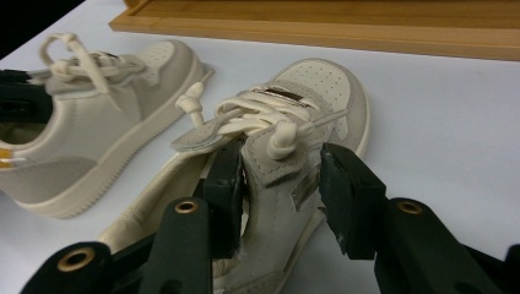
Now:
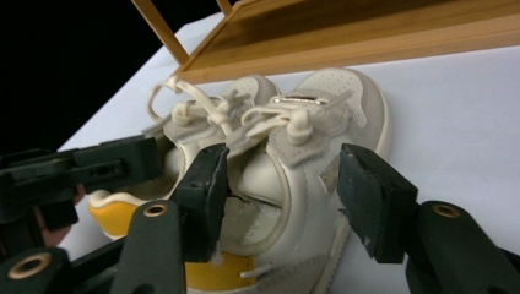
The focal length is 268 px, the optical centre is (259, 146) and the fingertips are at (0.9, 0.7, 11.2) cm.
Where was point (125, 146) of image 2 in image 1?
[35, 91]
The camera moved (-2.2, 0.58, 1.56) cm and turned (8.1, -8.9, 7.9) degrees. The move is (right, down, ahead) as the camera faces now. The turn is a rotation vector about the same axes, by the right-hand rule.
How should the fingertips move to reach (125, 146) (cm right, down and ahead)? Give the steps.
In image 1: (35, 91)
Lens distortion: small
With the camera's turn undone = (35, 91) rotated by (-8.1, 8.9, -7.9) degrees = (98, 158)
Shift in x = 98 − 125 = -27 px
Pixels from centre = 98 − 259 = -161 px
Depth = (focal length × move right − pixels from centre × move ahead) / shift = (268 × (-2.2) − (-161) × 1.56) / (-27) = (-589.6 − (-251.16)) / (-27) = -338.44 / (-27) = 12.5 cm
Right of the camera = (x − centre x) × depth / focal length = (125 − 259) × 12.5 / 268 = -6.2 cm
Down from the camera = (y − centre y) × depth / focal length = (146 − 146) × 12.5 / 268 = 0.0 cm
Offset = (right, down, depth) − fingertips = (-6.2, 0.0, 12.5) − (0.9, 0.7, 11.2) = (-7.1, -0.7, 1.3) cm
Between the fingers? no
